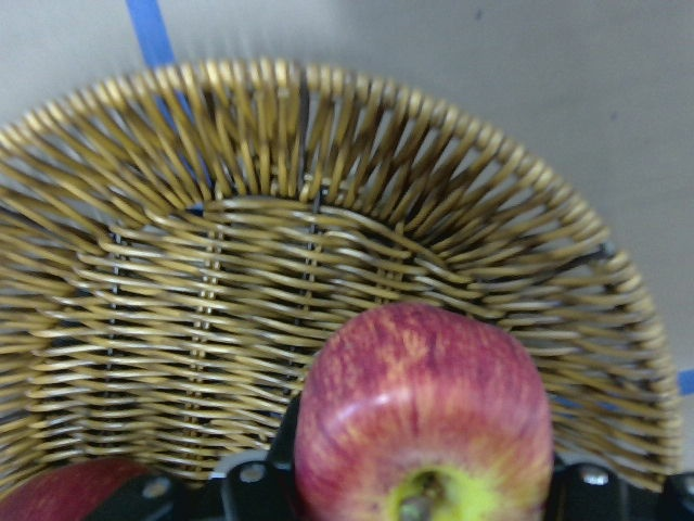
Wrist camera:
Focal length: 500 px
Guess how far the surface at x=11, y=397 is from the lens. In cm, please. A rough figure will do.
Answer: It's about 18 cm away.
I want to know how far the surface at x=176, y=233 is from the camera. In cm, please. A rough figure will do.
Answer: Its depth is about 17 cm.
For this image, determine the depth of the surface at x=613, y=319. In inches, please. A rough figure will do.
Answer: It's about 6 in away.
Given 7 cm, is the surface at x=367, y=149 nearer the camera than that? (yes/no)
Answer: No
